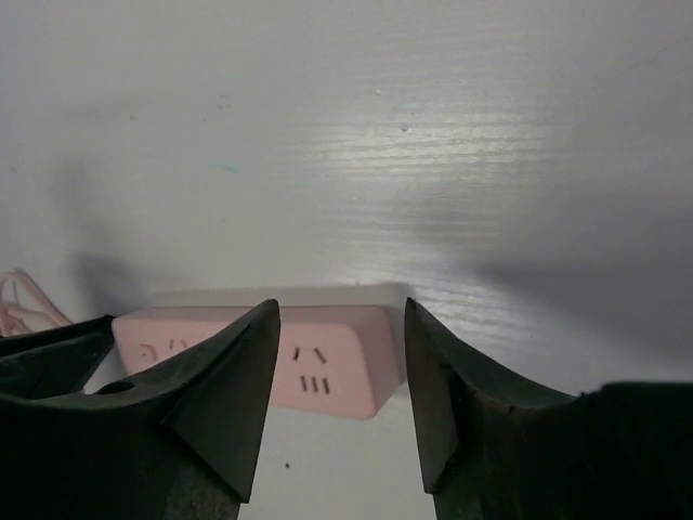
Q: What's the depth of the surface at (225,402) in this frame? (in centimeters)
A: Somewhere near 9.2 cm.
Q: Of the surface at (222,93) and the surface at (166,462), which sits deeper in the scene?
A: Farther: the surface at (222,93)
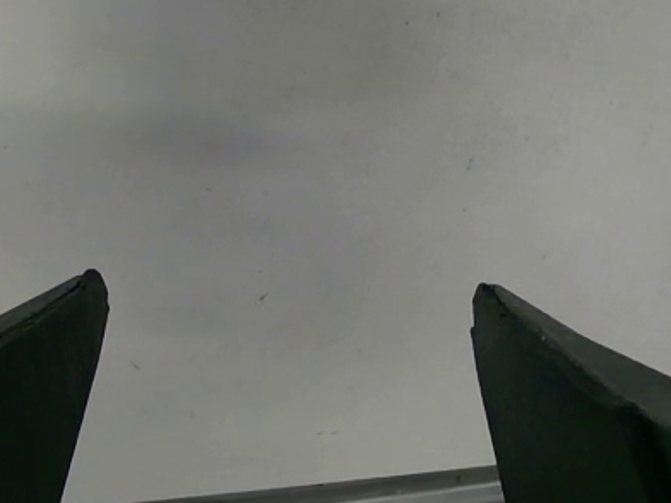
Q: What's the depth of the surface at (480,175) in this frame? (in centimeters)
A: Somewhere near 30.3 cm.
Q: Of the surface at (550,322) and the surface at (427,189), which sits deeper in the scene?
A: Farther: the surface at (427,189)
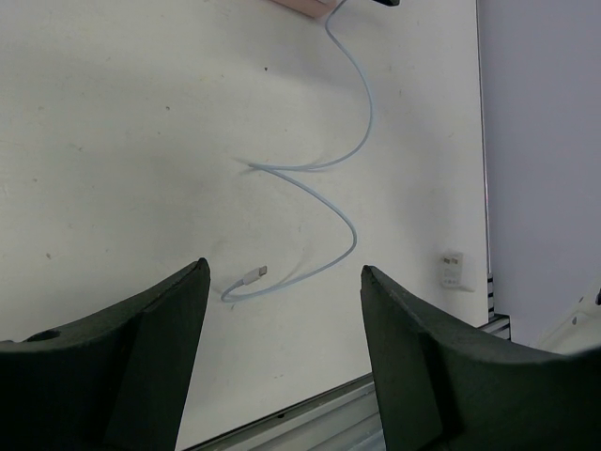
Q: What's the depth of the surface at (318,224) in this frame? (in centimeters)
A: Somewhere near 40.8 cm.
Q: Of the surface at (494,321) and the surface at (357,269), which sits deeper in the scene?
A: Farther: the surface at (494,321)
